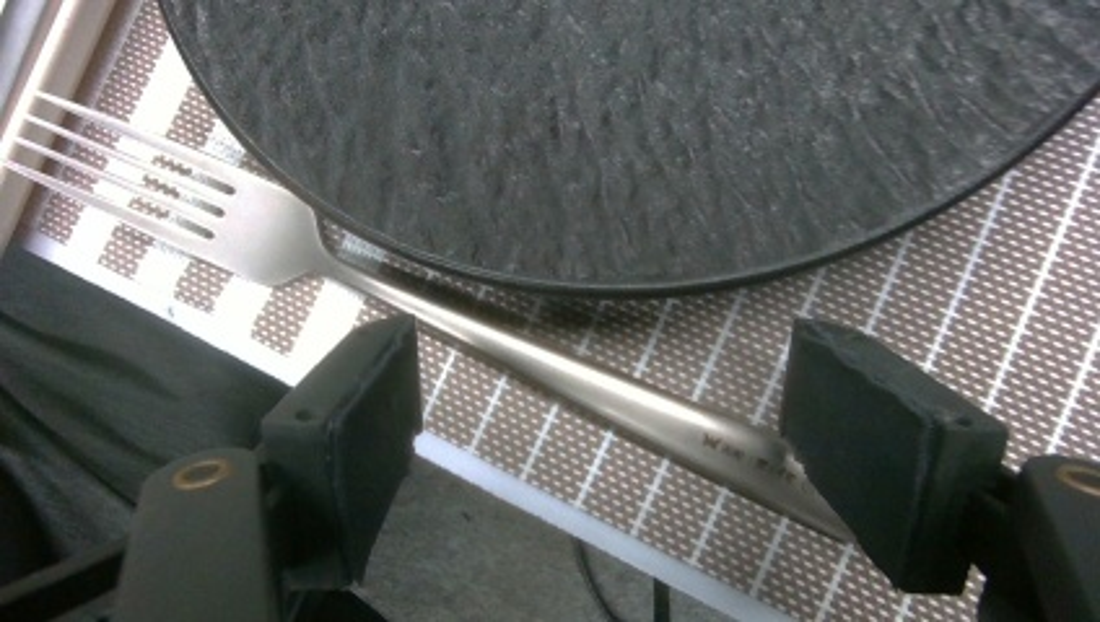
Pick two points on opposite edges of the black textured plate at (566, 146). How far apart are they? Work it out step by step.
Real size ~ 14.1 cm
Edge pixels: (247, 146), (1033, 146)
Apparent size = 1033 - 247 = 786 px
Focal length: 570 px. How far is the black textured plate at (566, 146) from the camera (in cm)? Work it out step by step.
Distance = focal length * real size / apparent size = 570 * 14.1 / 786 = 10.2 cm
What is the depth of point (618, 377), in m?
0.120
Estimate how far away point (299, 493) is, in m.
0.067
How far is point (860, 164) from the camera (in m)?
0.098
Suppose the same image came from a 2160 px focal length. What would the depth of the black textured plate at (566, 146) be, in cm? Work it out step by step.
Distance = focal length * real size / apparent size = 2160 * 14.1 / 786 = 38.7 cm
